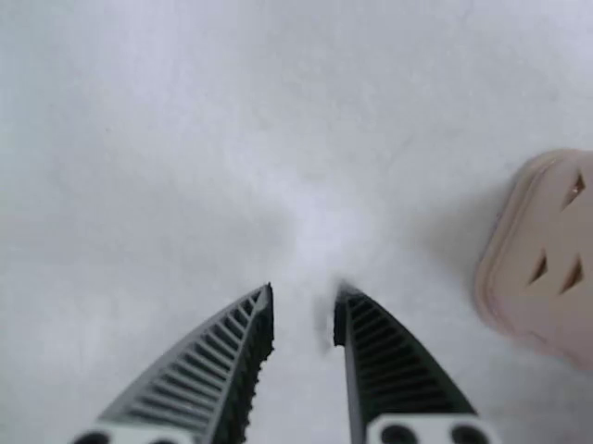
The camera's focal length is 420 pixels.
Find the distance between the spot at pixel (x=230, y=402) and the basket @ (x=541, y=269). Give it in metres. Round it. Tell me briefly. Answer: The 3D distance between the spot at pixel (x=230, y=402) and the basket @ (x=541, y=269) comes to 0.10 m.
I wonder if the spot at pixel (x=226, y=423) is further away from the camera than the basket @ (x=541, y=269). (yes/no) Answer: No.
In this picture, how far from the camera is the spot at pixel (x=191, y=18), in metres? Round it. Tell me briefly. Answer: The distance from the camera to the spot at pixel (x=191, y=18) is 0.15 m.
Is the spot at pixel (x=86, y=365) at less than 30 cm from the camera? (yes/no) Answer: Yes.
